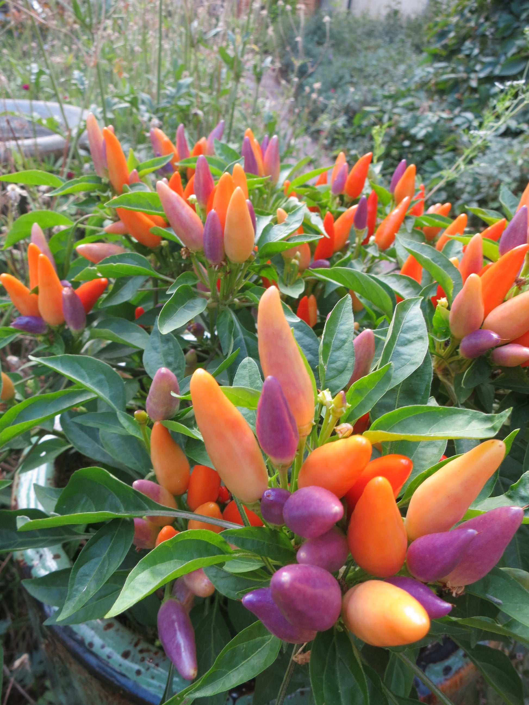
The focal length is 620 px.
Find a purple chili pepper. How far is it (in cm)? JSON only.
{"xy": [274, 617], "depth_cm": 16.7}
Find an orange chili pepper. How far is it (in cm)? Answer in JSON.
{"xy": [377, 531], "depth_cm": 15.7}
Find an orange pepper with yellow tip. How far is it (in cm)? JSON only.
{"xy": [228, 438], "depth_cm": 16.5}
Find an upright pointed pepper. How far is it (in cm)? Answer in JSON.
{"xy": [284, 358], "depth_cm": 16.7}
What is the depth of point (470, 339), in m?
0.228
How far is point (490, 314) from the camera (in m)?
0.229
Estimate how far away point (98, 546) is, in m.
0.207
